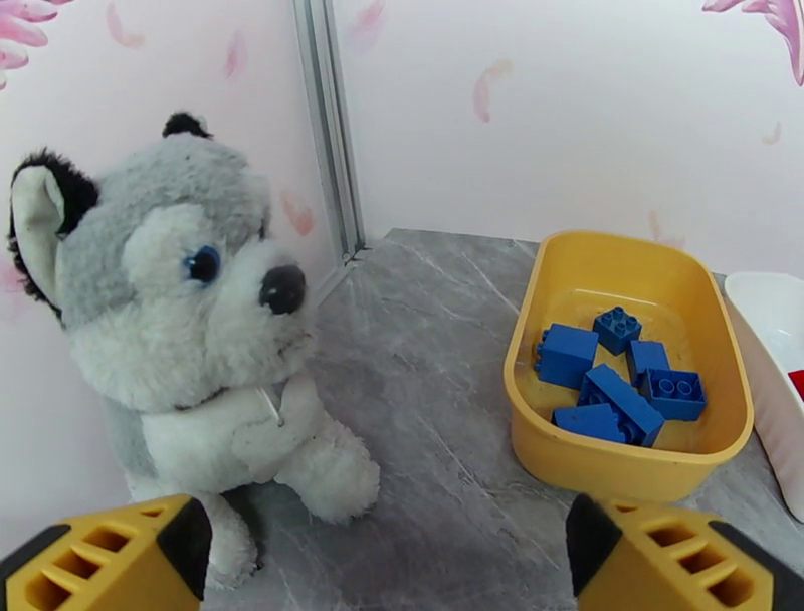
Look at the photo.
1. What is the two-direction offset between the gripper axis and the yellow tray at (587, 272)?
7.3 inches to the right / 1.9 inches down.
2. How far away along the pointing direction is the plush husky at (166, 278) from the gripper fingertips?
2.1 inches.
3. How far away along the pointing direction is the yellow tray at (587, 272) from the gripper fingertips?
11.2 inches.
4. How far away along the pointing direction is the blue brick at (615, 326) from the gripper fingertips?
8.3 inches.
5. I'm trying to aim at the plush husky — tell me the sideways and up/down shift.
2.9 inches to the left / 1.6 inches up.
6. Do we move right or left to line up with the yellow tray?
Right.
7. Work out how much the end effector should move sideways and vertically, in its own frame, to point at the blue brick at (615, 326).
7.2 inches to the right / 2.6 inches down.
